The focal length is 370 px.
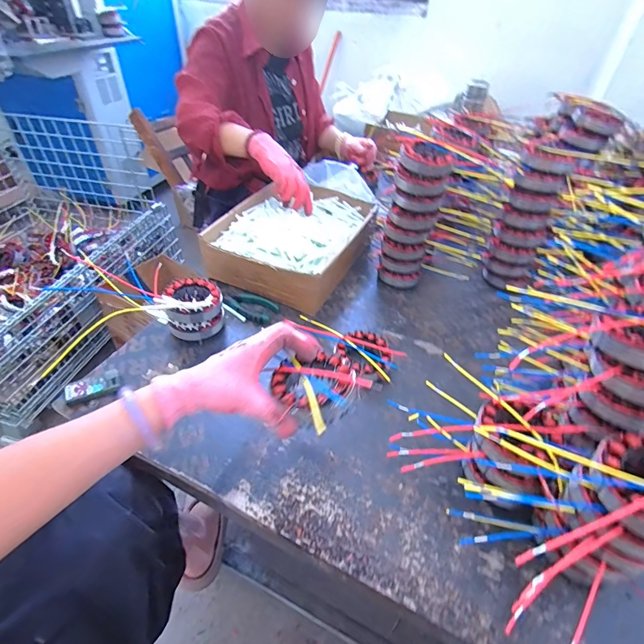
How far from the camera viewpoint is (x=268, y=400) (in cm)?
36.1

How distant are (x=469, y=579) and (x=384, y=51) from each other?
2.04m

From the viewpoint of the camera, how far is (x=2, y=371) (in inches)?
35.89

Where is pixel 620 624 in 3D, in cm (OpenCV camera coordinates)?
(28.6, 29.0, 35.8)

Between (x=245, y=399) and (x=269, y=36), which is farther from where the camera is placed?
(x=269, y=36)

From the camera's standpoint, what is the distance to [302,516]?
417mm

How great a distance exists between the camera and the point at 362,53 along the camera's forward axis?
1754 mm

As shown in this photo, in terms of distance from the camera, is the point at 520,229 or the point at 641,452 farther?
the point at 520,229

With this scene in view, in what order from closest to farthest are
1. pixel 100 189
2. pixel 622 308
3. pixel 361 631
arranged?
pixel 622 308 → pixel 361 631 → pixel 100 189

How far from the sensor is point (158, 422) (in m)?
0.35

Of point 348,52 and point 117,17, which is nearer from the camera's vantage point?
point 117,17

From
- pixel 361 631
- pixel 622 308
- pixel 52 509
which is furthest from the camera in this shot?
pixel 361 631

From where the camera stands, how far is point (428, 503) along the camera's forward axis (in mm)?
435

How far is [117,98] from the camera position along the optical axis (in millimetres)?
1674

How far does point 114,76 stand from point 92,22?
22.3 centimetres

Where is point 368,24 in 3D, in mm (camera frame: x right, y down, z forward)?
(210, -1346, 1690)

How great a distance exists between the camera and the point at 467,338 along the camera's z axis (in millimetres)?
643

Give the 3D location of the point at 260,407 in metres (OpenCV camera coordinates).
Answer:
(-0.058, 0.081, 0.353)

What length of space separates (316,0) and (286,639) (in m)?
1.48

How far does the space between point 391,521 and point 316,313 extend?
1.160 feet

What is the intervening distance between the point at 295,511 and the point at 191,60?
91.2 centimetres

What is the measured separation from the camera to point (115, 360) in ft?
1.82

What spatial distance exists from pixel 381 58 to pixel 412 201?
1533 millimetres
